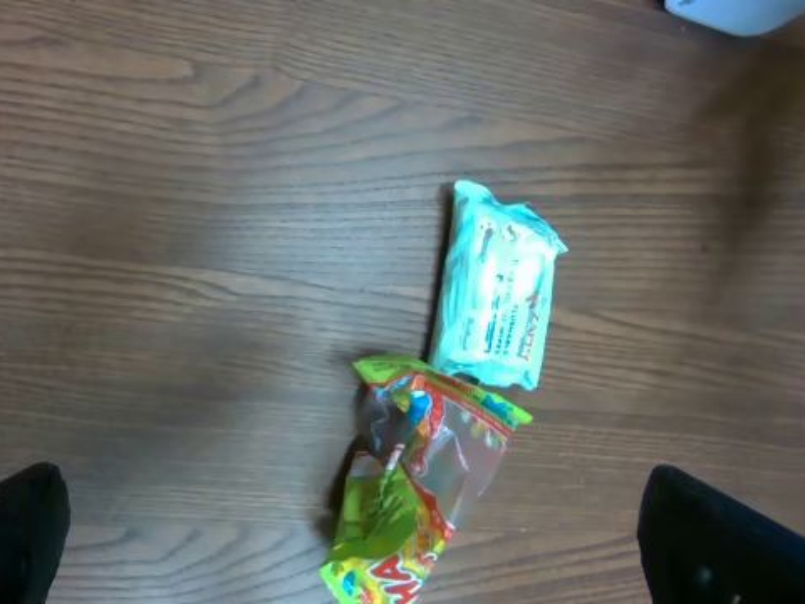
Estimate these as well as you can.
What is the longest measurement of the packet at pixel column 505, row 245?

11.3 cm

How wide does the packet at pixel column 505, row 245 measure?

6.9 cm

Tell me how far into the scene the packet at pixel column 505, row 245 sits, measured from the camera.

33.6 cm

